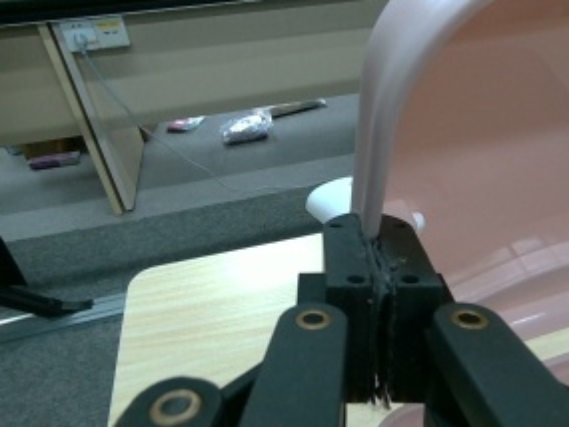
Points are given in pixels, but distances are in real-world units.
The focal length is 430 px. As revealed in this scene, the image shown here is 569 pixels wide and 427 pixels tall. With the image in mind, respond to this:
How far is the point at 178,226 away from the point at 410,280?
147.9cm

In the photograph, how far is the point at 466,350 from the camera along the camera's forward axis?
0.06 meters

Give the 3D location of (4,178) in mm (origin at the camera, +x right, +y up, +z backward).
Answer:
(-1140, 143, -1894)

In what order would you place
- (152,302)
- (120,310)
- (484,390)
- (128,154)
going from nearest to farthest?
1. (484,390)
2. (152,302)
3. (120,310)
4. (128,154)

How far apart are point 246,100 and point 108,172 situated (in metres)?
0.52

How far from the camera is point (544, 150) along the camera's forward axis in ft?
0.55

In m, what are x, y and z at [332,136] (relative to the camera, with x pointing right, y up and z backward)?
(0.218, 0.342, -1.923)

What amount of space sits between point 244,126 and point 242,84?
0.56m

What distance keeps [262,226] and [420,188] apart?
130.3 centimetres

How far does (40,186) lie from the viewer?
181.1 cm

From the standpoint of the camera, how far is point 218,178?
5.700ft

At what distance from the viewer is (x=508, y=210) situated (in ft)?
0.57

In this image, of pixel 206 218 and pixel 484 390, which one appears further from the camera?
pixel 206 218

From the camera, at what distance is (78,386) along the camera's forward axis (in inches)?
41.64

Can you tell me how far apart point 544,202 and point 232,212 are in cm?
139.4

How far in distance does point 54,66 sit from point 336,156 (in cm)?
100.6

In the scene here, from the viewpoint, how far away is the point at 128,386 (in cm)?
33.9

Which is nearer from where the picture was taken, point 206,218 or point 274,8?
point 274,8

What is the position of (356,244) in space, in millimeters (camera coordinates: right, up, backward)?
(16, -7, -93)

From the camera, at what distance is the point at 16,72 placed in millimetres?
1308

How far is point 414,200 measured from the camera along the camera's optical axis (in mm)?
163

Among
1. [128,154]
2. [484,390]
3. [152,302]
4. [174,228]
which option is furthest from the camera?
[128,154]
